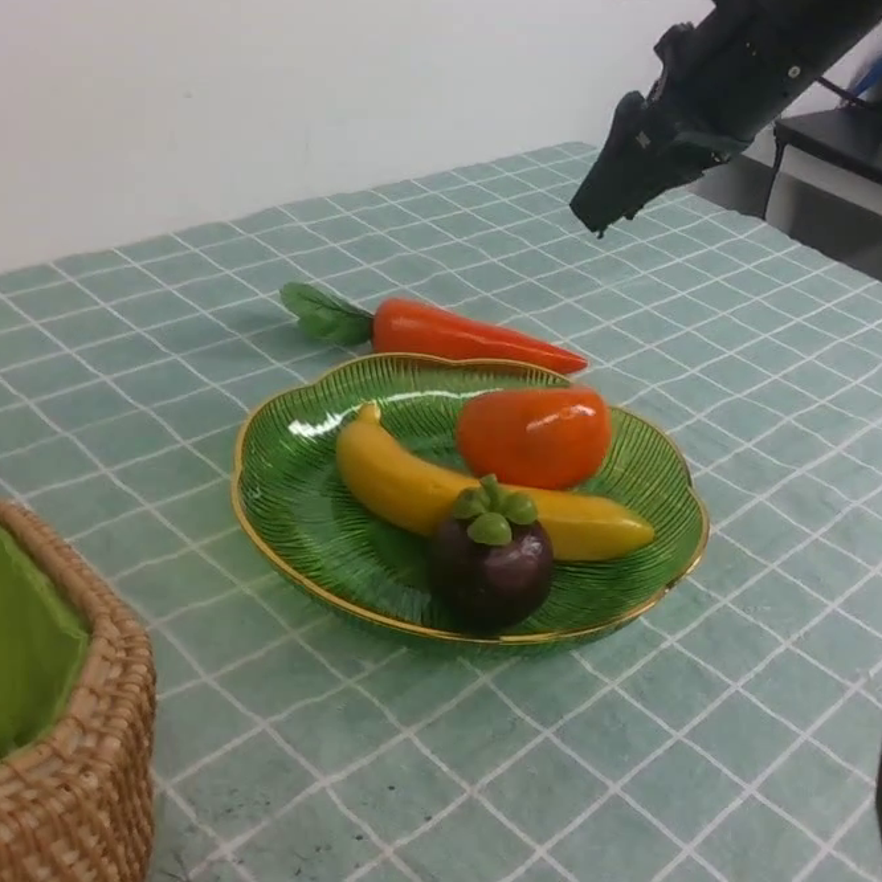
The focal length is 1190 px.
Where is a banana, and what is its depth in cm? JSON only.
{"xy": [401, 486], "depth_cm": 60.5}
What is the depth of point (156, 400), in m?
0.714
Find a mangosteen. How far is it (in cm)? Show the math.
Location: (490, 548)
Edges: (456, 618), (532, 501)
Span in the image = sqrt((532 - 456)^2 + (618 - 501)^2) = 140 px
Real span: about 6.4 cm
Depth = focal length * real span / span in the image = 1190 * 6.4 / 140 = 54.4 cm
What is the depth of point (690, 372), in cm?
84.5
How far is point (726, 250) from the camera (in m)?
1.053
